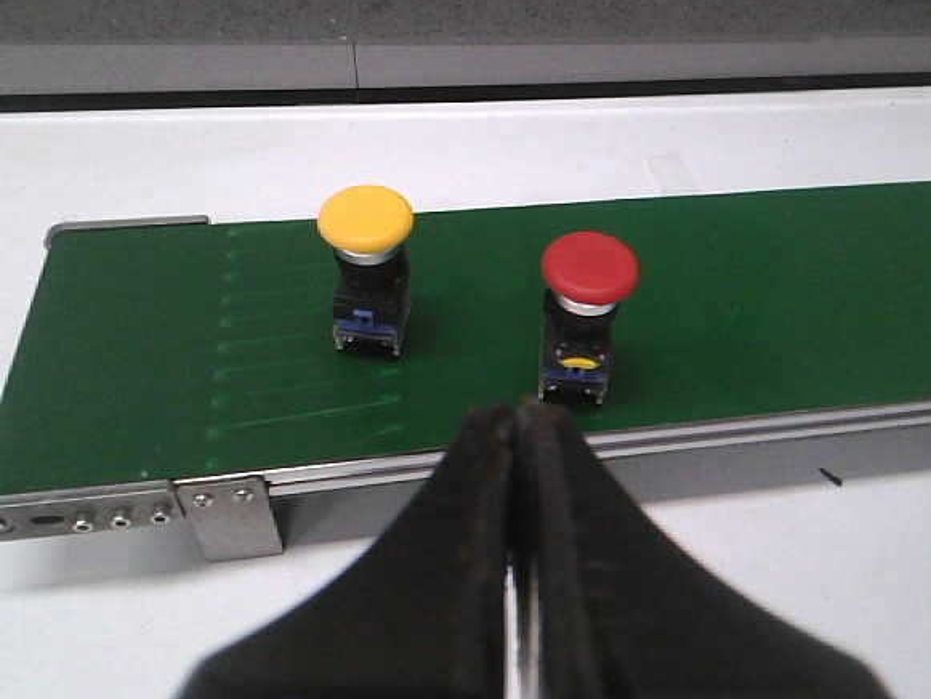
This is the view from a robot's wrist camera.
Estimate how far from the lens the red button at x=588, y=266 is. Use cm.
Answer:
Somewhere near 30.7 cm.
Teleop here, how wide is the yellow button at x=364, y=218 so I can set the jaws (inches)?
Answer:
I'd estimate 1.5 in.
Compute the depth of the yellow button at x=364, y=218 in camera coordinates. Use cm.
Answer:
31.2 cm or so.
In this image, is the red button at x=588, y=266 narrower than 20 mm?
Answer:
no
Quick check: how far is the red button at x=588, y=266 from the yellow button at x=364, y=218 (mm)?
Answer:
About 91 mm apart.
